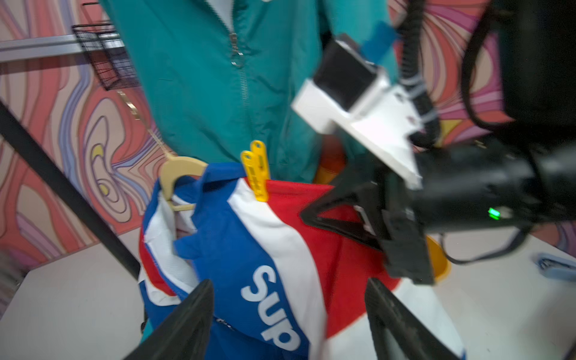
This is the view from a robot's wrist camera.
Question: If the photo is trimmed a little at a time from the bottom, which of the blue-red-white zip jacket located at (217, 248) or the yellow plastic clothespin located at (256, 174) gets cut off first?
(A) the yellow plastic clothespin
(B) the blue-red-white zip jacket
Answer: (B) the blue-red-white zip jacket

Question: Suppose a haze effect is added that grows stronger toward the bottom of the picture; which of the yellow plastic clothespin located at (256, 174) or the blue-red-white zip jacket located at (217, 248) looks hazier?
(A) the blue-red-white zip jacket
(B) the yellow plastic clothespin
Answer: (A) the blue-red-white zip jacket

